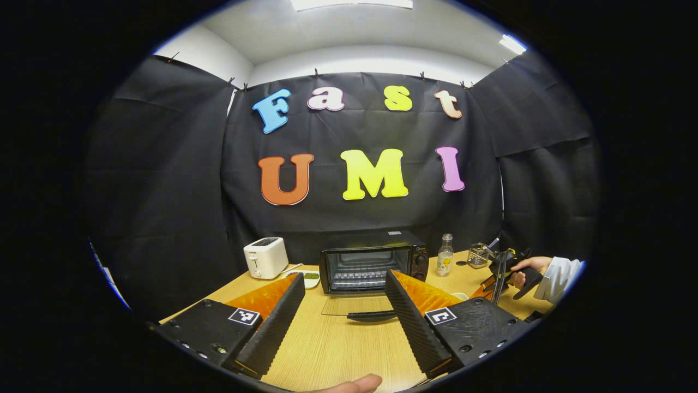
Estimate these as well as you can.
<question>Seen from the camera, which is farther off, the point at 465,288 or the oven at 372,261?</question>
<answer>the oven at 372,261</answer>
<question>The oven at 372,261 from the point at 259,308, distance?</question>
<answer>0.655 meters</answer>
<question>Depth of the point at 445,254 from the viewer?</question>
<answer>0.519 meters</answer>
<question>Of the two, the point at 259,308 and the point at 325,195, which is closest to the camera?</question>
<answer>the point at 259,308</answer>
